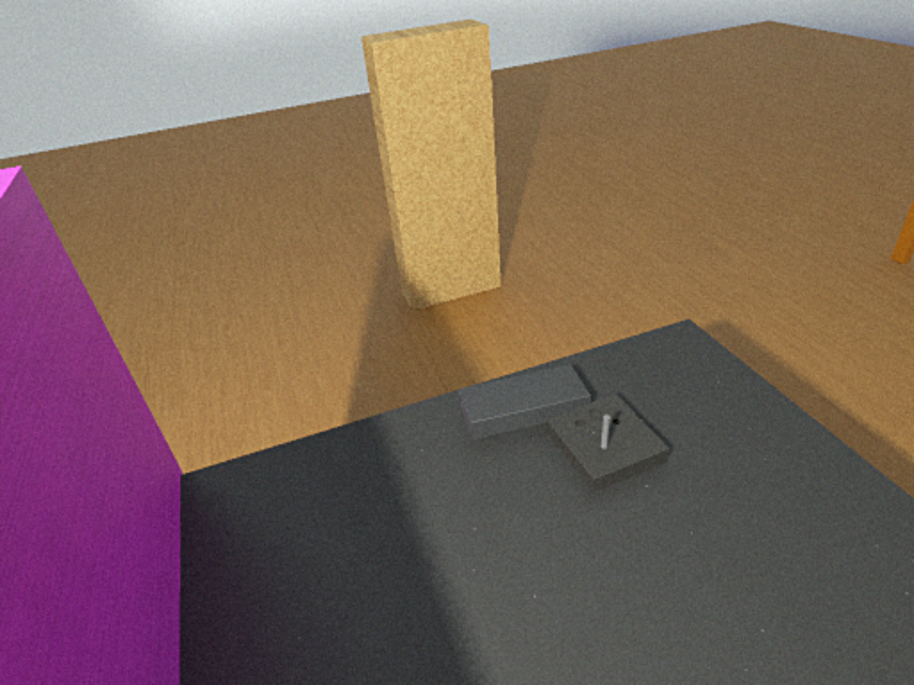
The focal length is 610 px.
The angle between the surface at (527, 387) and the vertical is 90°.
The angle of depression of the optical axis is 37°.
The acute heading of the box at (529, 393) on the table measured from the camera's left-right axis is 13°.
